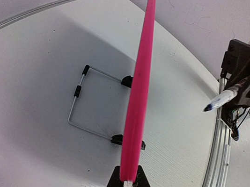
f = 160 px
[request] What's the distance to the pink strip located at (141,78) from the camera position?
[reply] The pink strip located at (141,78) has a depth from the camera of 6.0 cm.
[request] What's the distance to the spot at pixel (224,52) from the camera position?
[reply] The spot at pixel (224,52) has a depth from the camera of 63.5 cm.
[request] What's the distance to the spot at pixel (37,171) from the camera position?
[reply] The spot at pixel (37,171) has a depth from the camera of 22.9 cm.
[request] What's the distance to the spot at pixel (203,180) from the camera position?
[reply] The spot at pixel (203,180) has a depth from the camera of 37.7 cm.
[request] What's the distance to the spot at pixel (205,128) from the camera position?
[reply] The spot at pixel (205,128) has a depth from the camera of 48.5 cm.
